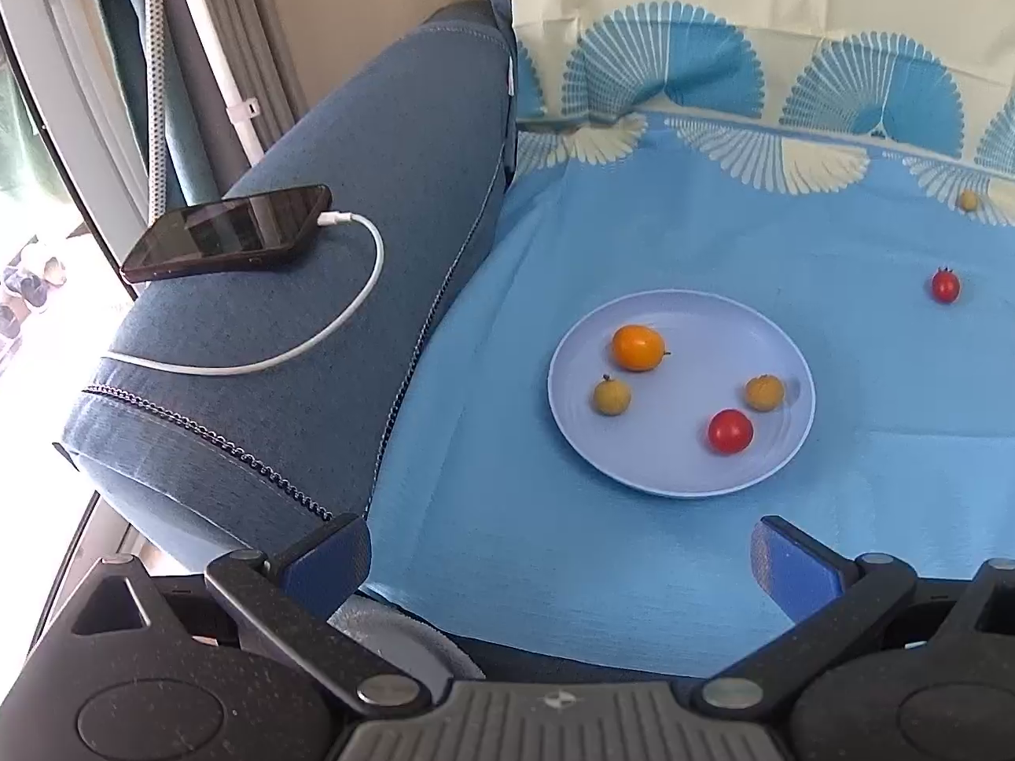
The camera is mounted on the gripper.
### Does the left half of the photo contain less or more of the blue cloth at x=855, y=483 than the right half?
less

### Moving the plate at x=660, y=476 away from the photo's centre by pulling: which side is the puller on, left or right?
right

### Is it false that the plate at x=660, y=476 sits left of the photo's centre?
yes

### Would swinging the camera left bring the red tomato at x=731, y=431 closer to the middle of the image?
no

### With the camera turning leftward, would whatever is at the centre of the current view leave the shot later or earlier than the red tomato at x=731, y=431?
later

